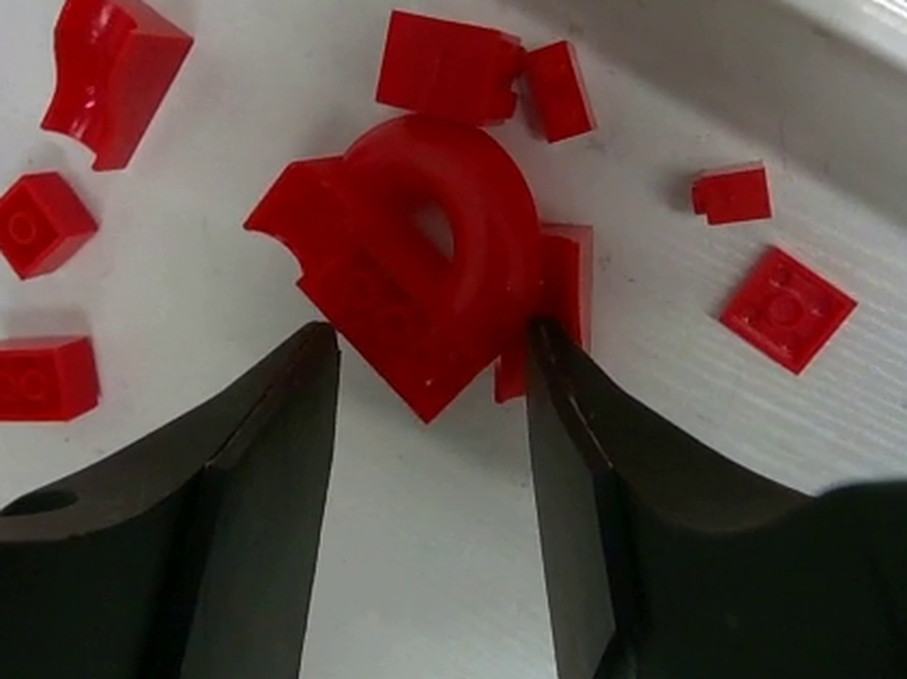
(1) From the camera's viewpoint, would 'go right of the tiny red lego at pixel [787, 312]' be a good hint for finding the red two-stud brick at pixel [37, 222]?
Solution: no
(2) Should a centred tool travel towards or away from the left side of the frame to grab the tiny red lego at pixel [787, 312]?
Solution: away from
